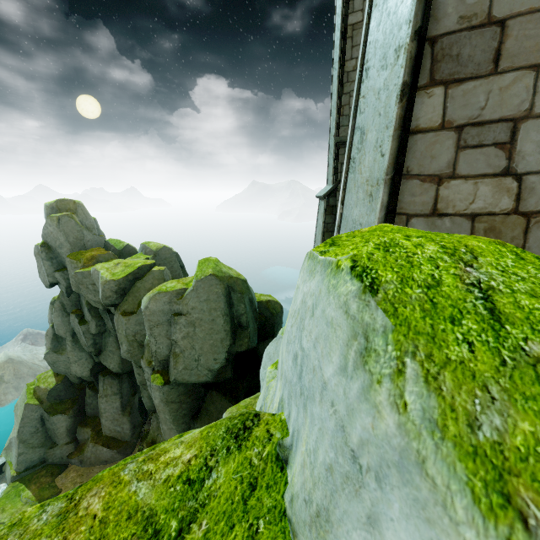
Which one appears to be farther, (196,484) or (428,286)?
(196,484)

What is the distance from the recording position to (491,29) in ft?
6.84

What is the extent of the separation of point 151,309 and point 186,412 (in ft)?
18.0

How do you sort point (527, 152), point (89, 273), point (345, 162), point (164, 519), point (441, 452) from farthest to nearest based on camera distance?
1. point (89, 273)
2. point (345, 162)
3. point (527, 152)
4. point (164, 519)
5. point (441, 452)

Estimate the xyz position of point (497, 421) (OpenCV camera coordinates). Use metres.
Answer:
(0.47, 0.31, 0.56)

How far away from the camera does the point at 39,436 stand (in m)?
21.0

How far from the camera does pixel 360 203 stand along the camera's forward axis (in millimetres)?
2871

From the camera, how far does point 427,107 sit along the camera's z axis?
92.8 inches

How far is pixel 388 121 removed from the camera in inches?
97.7

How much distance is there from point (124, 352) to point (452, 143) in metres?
16.9

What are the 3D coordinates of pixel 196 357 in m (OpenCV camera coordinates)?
(-3.37, 3.99, 12.33)

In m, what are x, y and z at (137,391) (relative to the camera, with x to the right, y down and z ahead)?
(-11.41, 10.53, 23.33)

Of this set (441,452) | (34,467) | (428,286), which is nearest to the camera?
(441,452)

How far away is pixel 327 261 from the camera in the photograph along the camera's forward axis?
109cm

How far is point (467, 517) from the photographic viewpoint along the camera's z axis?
487mm

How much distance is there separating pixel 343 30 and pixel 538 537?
1278 centimetres

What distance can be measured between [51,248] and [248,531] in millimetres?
23544

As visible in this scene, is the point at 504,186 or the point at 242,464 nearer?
the point at 242,464

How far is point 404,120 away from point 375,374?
2.45m

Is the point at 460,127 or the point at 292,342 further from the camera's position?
the point at 460,127

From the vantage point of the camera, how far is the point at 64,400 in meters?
22.3

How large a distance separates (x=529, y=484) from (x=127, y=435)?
28.0 meters

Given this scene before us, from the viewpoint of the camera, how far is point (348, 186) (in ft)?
10.1
